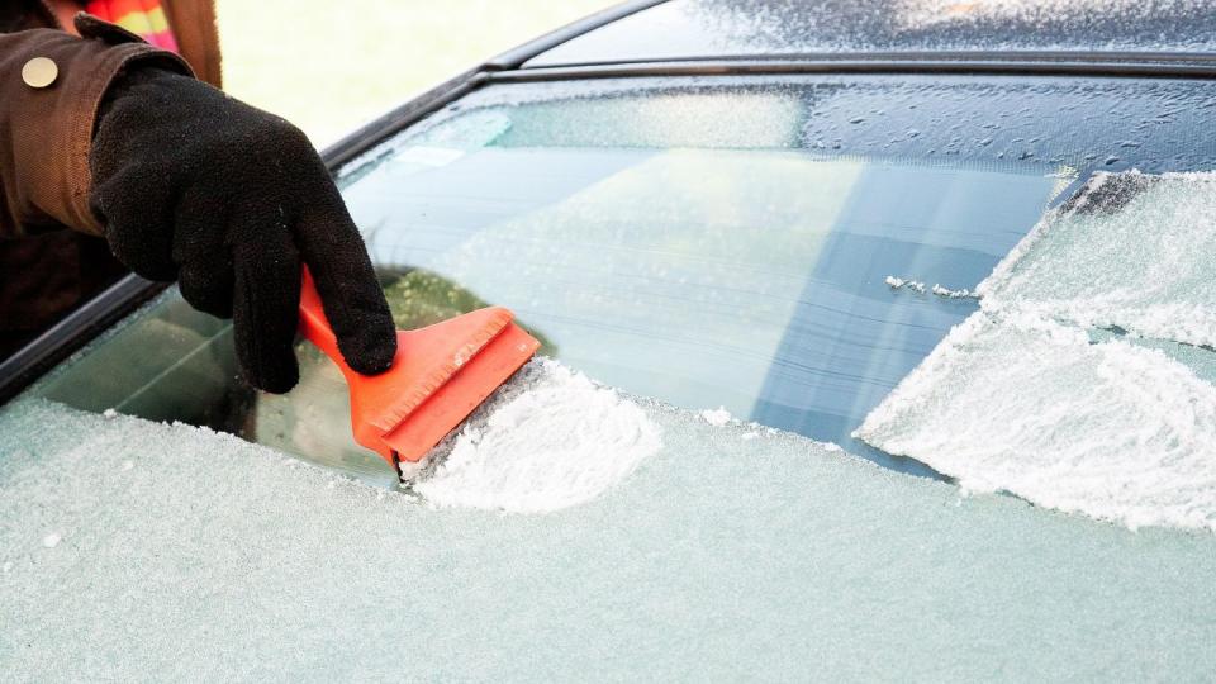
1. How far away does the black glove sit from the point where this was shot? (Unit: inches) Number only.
22
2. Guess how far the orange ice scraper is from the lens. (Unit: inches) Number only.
24
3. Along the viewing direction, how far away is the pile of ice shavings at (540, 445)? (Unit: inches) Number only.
23
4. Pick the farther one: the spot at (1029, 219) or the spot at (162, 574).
spot at (1029, 219)
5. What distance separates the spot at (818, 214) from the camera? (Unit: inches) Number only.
27
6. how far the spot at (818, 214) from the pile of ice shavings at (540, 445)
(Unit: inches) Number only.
8
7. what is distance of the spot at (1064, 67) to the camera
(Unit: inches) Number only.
29
